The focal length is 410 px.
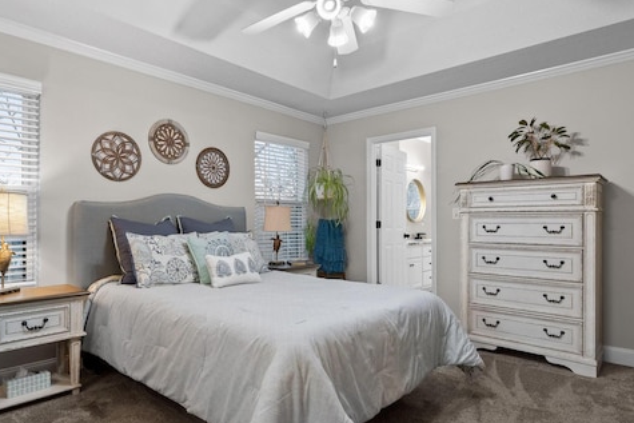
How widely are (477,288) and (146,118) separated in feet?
10.7

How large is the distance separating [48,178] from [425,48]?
10.8ft

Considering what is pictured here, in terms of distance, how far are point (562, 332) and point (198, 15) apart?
12.1 feet

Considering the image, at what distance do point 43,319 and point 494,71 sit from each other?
402 cm

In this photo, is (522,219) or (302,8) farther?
(522,219)

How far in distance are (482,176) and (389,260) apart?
1622 mm

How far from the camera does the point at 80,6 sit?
8.26 feet

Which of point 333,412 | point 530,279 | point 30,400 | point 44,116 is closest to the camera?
point 333,412

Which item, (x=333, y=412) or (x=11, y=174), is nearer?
(x=333, y=412)

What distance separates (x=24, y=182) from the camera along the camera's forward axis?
2772 mm

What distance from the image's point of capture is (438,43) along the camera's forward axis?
3730 millimetres

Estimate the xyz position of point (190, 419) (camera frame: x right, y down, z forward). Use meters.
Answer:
(-0.73, 1.19, 2.30)

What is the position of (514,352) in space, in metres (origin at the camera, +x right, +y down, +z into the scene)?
(1.69, 1.22, 3.73)

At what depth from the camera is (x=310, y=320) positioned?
1959 millimetres

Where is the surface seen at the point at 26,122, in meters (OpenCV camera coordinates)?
(-2.08, -0.64, 2.79)

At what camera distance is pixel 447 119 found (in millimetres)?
4423

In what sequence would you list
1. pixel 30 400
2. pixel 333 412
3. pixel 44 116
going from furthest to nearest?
pixel 44 116, pixel 30 400, pixel 333 412

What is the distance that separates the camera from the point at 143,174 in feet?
11.4

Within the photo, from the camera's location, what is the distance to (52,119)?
2906 millimetres

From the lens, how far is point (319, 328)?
6.15 ft

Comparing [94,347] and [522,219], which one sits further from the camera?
[522,219]

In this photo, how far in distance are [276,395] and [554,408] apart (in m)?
1.99

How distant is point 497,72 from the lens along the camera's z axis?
12.7 ft
